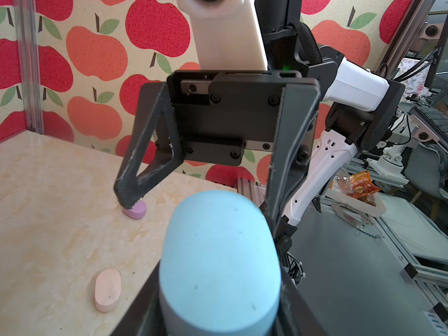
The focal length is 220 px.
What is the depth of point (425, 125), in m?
0.555
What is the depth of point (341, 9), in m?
0.589
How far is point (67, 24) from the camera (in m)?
0.647
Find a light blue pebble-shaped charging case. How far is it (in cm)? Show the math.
Location: (219, 271)
Edges: (160, 266), (279, 266)
Span in pixels = 279 − 160 = 119 px
Actual span ≈ 3.9 cm
Depth = focal length × actual span / span in pixels = 220 × 3.9 / 119 = 7.2 cm
